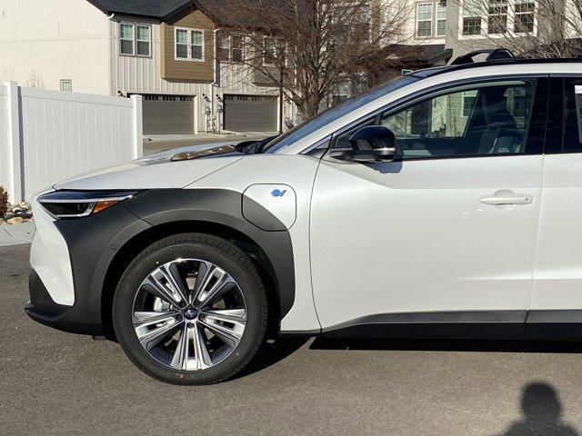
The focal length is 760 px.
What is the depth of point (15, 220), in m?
10.156
